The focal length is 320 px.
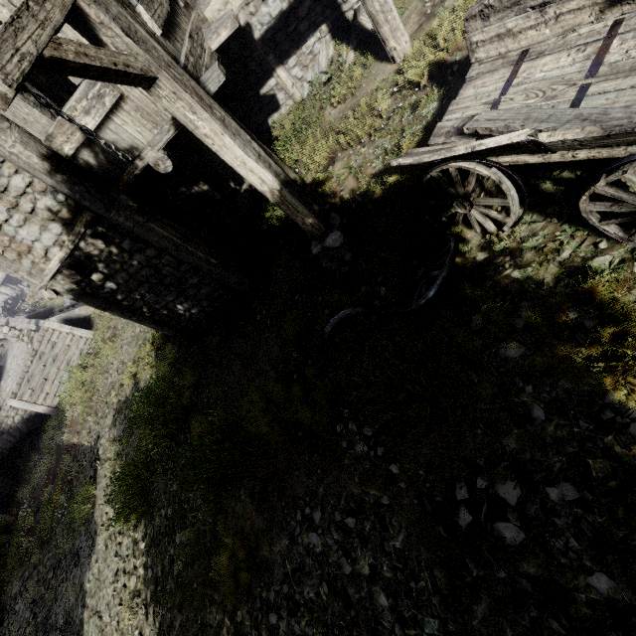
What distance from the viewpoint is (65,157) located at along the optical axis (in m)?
4.55

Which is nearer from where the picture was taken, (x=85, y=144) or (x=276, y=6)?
(x=85, y=144)

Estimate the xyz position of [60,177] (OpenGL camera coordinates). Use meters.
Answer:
(-3.74, 2.04, -4.61)

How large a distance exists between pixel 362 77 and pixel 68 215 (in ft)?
20.6

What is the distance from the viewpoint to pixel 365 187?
18.4 feet

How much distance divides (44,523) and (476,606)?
14869 millimetres

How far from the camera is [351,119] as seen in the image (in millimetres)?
6207

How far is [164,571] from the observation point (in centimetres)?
616

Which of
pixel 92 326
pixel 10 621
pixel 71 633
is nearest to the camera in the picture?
pixel 71 633

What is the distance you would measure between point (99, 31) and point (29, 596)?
15.2m

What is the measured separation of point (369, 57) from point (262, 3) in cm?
264

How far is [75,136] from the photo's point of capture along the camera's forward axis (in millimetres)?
4328

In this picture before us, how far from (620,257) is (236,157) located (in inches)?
161

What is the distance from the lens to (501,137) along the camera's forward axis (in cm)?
279

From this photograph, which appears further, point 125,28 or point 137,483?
point 137,483

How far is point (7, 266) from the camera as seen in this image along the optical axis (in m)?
5.89

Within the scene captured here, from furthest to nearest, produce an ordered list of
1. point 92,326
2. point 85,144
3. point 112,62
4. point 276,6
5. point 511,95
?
point 92,326 > point 276,6 > point 85,144 > point 511,95 > point 112,62

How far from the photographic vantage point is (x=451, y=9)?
5.45 m

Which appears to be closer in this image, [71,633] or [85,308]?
[71,633]

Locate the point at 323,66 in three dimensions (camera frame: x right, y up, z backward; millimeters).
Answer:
(131, 6053, -7641)

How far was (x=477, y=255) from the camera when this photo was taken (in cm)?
399

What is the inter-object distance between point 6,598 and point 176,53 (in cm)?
1725

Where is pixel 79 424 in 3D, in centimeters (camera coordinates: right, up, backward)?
(-922, -412, -1227)
